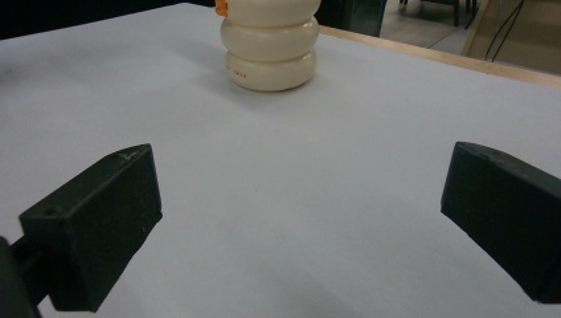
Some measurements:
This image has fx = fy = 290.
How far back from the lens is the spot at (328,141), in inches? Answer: 9.4
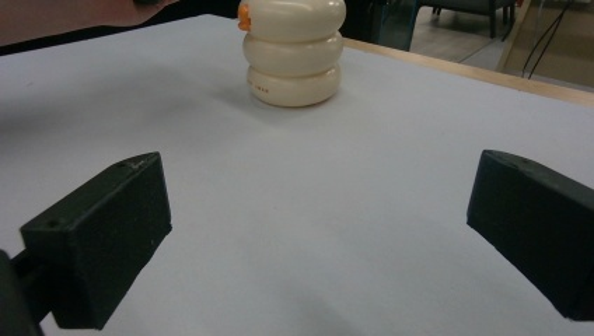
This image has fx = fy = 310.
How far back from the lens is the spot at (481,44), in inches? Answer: 105.7
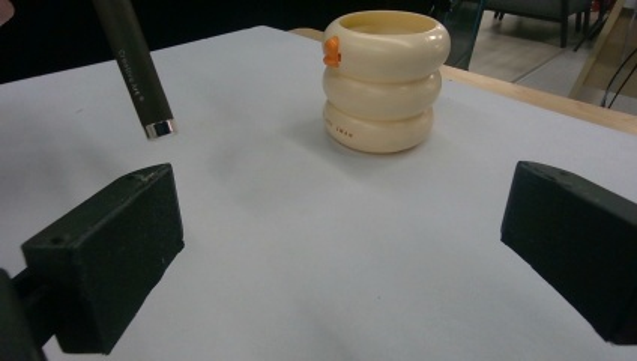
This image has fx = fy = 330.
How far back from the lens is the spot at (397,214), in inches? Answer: 9.1
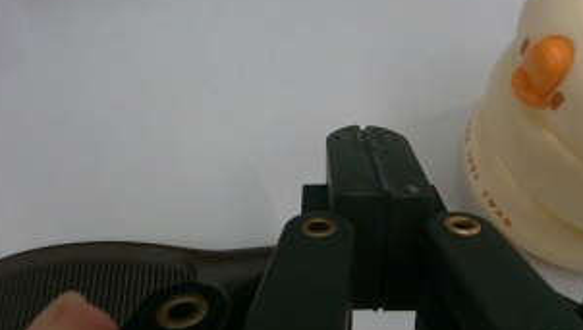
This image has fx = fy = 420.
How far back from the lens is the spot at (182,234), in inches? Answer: 7.5
